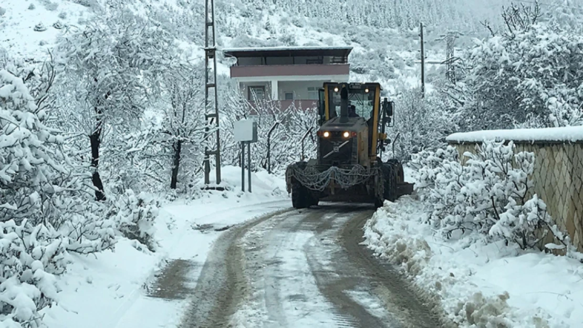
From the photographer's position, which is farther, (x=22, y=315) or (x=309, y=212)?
(x=309, y=212)

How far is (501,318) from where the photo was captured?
613 cm

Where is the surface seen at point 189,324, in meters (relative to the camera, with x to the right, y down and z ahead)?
(-1.02, 1.60, 6.84)

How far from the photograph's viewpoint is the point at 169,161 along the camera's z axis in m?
21.8

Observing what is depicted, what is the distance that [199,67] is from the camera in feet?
89.9

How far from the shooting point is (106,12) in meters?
17.3

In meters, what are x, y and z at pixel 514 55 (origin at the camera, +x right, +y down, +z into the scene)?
(6.84, -3.32, 21.00)

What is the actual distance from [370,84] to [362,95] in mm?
427

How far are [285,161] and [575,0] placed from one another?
1603 cm

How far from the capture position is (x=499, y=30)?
24.6 meters

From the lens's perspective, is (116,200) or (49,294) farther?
(116,200)

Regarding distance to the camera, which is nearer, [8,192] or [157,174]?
[8,192]

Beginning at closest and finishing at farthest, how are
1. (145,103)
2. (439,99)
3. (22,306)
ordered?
(22,306) < (145,103) < (439,99)

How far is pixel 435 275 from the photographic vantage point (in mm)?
8117

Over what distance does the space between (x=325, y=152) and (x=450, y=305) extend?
458 inches

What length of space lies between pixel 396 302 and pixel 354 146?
1088cm

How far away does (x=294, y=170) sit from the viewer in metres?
18.4

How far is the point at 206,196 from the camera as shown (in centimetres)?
2044

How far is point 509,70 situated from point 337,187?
23.6 ft

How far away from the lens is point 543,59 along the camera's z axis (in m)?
20.1

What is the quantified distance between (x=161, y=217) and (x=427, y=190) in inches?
203

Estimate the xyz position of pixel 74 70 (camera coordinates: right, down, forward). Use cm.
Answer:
(-521, -225, 1645)

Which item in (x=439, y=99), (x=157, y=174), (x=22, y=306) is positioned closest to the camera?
(x=22, y=306)
